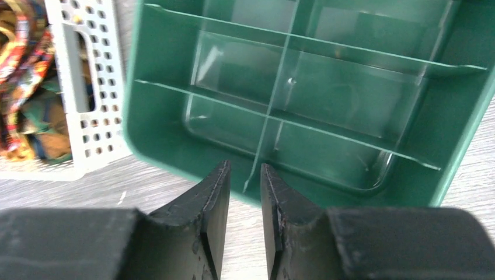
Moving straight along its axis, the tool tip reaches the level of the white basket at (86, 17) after 17.6 centimeters.
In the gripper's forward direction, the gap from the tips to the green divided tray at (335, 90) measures 10.4 centimeters.
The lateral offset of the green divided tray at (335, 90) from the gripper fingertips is 8.4 centimeters right.
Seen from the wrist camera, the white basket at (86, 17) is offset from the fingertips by 16.3 centimeters left.
